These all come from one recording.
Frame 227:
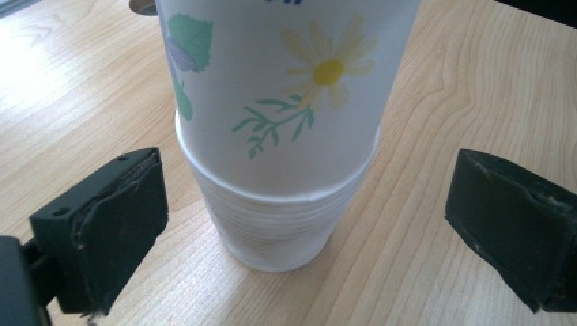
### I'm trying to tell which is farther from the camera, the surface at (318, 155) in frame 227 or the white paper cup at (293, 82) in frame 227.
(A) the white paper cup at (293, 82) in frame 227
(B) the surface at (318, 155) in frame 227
(B) the surface at (318, 155) in frame 227

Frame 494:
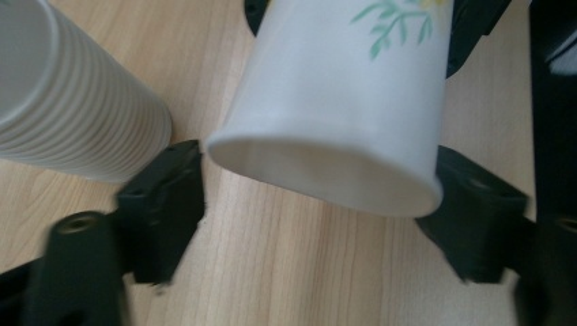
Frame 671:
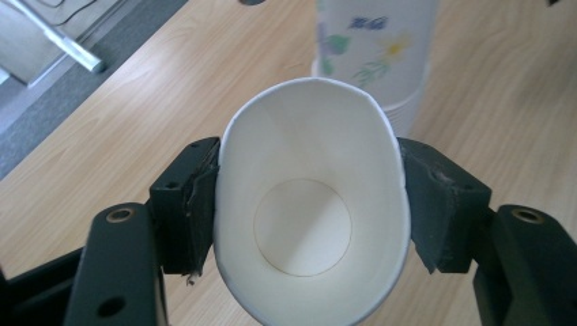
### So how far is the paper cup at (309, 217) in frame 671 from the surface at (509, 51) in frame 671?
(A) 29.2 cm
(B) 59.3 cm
(A) 29.2 cm

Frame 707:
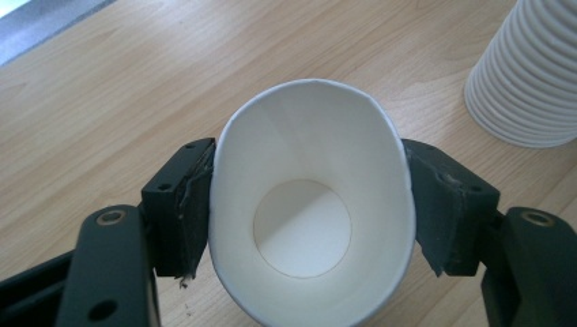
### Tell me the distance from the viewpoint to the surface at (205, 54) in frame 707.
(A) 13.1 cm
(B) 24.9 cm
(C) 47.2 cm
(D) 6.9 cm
(B) 24.9 cm

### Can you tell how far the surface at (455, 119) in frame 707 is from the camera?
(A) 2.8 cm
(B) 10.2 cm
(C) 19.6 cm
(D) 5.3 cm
(C) 19.6 cm

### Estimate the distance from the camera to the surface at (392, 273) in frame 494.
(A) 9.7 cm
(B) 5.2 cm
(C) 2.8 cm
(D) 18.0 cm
(D) 18.0 cm

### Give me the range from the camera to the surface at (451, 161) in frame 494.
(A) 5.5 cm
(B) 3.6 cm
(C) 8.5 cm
(C) 8.5 cm

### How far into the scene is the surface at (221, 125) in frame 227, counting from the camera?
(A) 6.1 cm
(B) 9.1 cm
(A) 6.1 cm

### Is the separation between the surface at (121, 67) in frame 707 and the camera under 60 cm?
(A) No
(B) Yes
(B) Yes

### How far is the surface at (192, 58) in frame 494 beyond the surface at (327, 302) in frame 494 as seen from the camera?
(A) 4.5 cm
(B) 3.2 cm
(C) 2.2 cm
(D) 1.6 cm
(A) 4.5 cm

